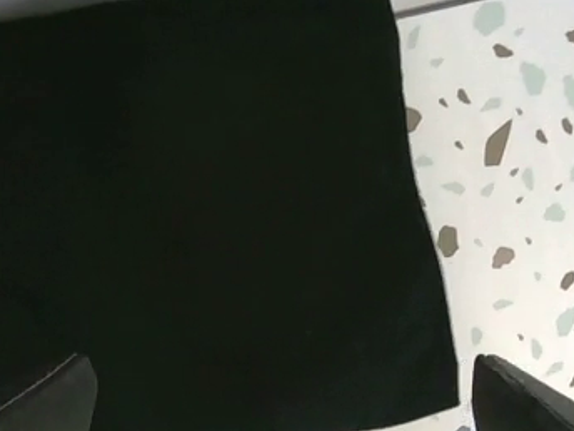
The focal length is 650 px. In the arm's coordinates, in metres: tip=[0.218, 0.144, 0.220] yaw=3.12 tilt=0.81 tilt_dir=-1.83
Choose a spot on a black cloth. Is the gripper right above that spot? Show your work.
Black cloth: pixel (162, 186)
Spot straight below the gripper: (206, 291)
Offset right in the image ≈ -0.021 m
Offset up in the image ≈ 0.052 m
Image right, in the arm's axes = (cos(yaw), sin(yaw)) = (cos(3.12), sin(3.12)) = (-1.000, 0.022)
Image up, in the arm's axes = (-sin(yaw), cos(yaw)) = (-0.022, -1.000)
Move = offset right * image right + offset up * image up = -0.021 * (-1.000, 0.022) + 0.052 * (-0.022, -1.000) = (0.020, -0.052) m
Target = tip + move = (0.218, 0.144) + (0.020, -0.052) = (0.238, 0.092) m
Distance to move = sqrt(0.020^2 + (-0.052)^2) = 0.056 m
Lined up (within 0.02 m)? 0.056 >= 0.02, so no
